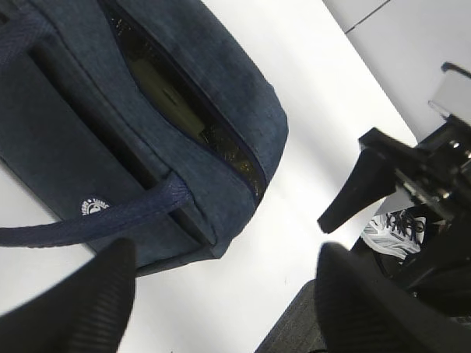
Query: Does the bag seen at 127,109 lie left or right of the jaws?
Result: left
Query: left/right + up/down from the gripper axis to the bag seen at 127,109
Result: left by 5.6 centimetres, then up by 3.0 centimetres
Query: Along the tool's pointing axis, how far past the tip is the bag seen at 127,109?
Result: approximately 11.2 centimetres
